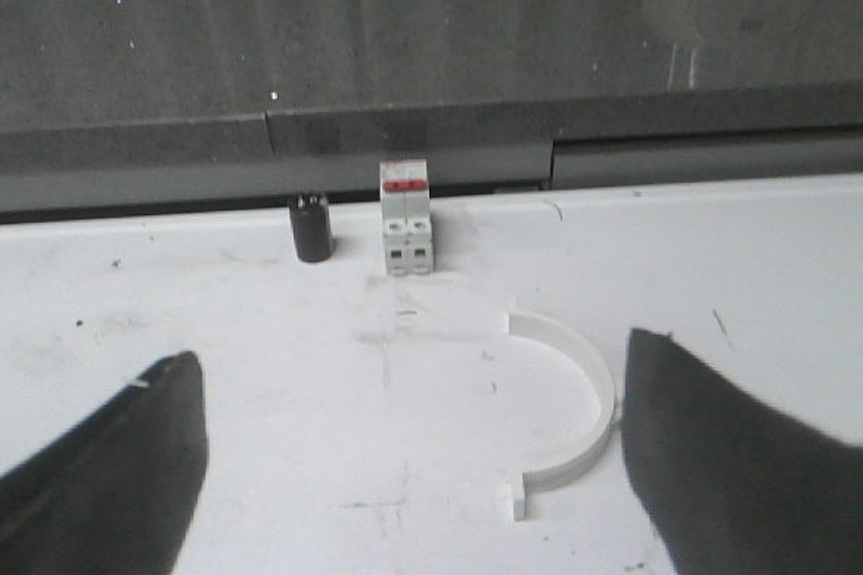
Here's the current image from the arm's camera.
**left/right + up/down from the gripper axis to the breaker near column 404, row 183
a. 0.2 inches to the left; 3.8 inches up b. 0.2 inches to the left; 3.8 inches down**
b

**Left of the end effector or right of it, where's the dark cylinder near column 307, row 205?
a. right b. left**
b

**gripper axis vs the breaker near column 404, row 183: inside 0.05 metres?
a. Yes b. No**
b

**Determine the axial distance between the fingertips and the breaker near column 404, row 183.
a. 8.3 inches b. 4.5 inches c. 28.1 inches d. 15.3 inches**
d

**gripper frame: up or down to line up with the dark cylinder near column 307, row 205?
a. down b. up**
a

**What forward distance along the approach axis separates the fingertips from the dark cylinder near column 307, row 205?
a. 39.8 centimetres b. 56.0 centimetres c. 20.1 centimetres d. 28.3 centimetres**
a

